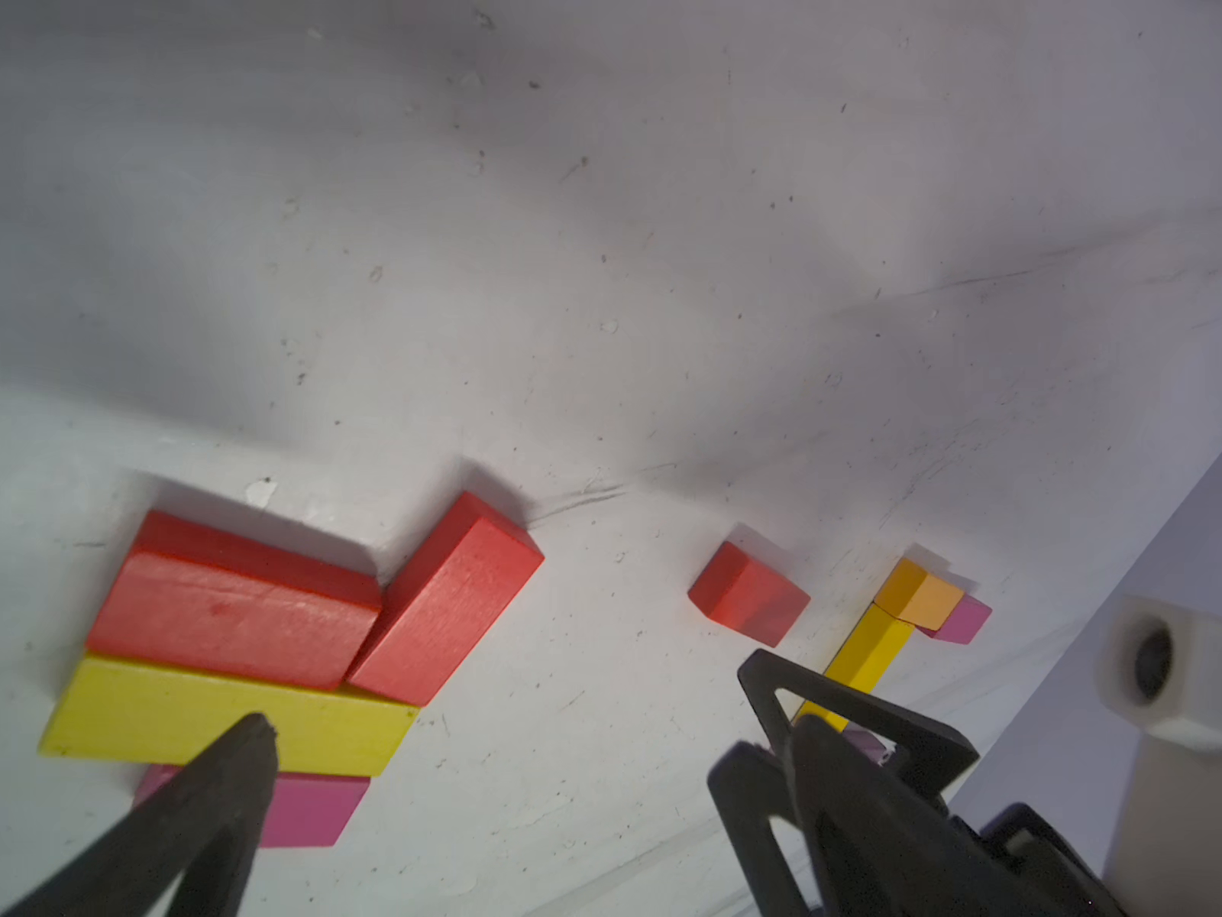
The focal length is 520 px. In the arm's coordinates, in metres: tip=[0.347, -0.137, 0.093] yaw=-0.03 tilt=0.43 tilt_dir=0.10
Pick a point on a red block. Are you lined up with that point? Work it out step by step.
Red block: pixel (475, 562)
Going straight down, the gripper lands at: (448, 557)
Offset right in the picture ~ 0.008 m
Offset up in the picture ~ -0.004 m
Picture right, in the arm's axes = (cos(yaw), sin(yaw)) = (cos(-0.03), sin(-0.03)) = (1.000, -0.030)
Picture up, in the arm's axes = (-sin(yaw), cos(yaw)) = (0.030, 1.000)
Move = offset right * picture right + offset up * picture up = 0.008 * (1.000, -0.030) + (-0.004) * (0.030, 1.000) = (0.008, -0.004) m
Target = tip + move = (0.347, -0.137) + (0.008, -0.004) = (0.355, -0.141) m
Length of the move = sqrt(0.008**2 + (-0.004)**2) = 0.009 m
Lined up (within 0.02 m)? 0.009 < 0.02, so yes
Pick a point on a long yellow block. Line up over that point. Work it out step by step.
Long yellow block: pixel (134, 711)
Going straight down, the gripper lands at: (448, 557)
Offset right in the picture ~ -0.080 m
Offset up in the picture ~ -0.020 m
Picture right, in the arm's axes = (cos(yaw), sin(yaw)) = (cos(-0.03), sin(-0.03)) = (1.000, -0.030)
Picture up, in the arm's axes = (-sin(yaw), cos(yaw)) = (0.030, 1.000)
Move = offset right * picture right + offset up * picture up = -0.080 * (1.000, -0.030) + (-0.020) * (0.030, 1.000) = (-0.081, -0.018) m
Target = tip + move = (0.347, -0.137) + (-0.081, -0.018) = (0.266, -0.155) m
Length of the move = sqrt((-0.081)**2 + (-0.018)**2) = 0.083 m
Lined up to begin with (within 0.02 m)? 0.083 >= 0.02, so no
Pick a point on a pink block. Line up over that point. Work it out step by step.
Pink block: pixel (969, 616)
Going straight down, the gripper lands at: (448, 557)
Offset right in the picture ~ 0.335 m
Offset up in the picture ~ -0.142 m
Picture right, in the arm's axes = (cos(yaw), sin(yaw)) = (cos(-0.03), sin(-0.03)) = (1.000, -0.030)
Picture up, in the arm's axes = (-sin(yaw), cos(yaw)) = (0.030, 1.000)
Move = offset right * picture right + offset up * picture up = 0.335 * (1.000, -0.030) + (-0.142) * (0.030, 1.000) = (0.331, -0.152) m
Target = tip + move = (0.347, -0.137) + (0.331, -0.152) = (0.678, -0.289) m
Length of the move = sqrt(0.331**2 + (-0.152)**2) = 0.364 m
Lined up to begin with (within 0.02 m)? 0.364 >= 0.02, so no
